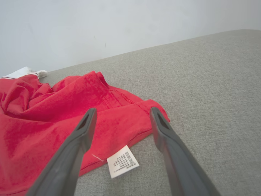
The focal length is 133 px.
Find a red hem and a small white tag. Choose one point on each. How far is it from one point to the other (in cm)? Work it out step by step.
Red hem: at (128, 122), depth: about 16.5 cm
Small white tag: at (122, 161), depth: about 13.6 cm
Gap in the image plane: about 3.7 cm
Depth gap = 16.5 - 13.6 = 2.9 cm
Distance = sqrt(gap in the image plane^2 + depth gap^2) = sqrt(3.7^2 + 2.9^2) = 4.7 cm
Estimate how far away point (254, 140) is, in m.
0.13
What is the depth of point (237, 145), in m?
0.13
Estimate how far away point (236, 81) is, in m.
0.20
